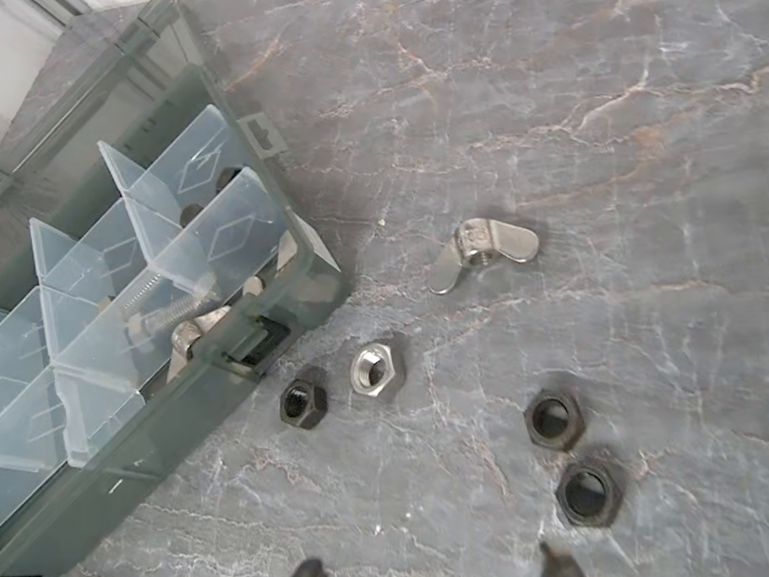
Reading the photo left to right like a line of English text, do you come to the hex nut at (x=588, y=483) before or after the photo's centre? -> after
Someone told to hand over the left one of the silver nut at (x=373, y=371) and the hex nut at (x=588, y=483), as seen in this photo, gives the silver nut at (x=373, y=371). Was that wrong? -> no
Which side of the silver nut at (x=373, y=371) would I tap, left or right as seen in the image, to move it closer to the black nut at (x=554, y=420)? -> left
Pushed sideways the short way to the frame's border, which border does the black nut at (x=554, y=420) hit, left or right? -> right
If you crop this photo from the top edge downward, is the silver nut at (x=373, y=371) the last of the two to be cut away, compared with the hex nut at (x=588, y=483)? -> no
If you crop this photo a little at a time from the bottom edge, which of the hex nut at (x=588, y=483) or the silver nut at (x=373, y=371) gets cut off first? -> the hex nut
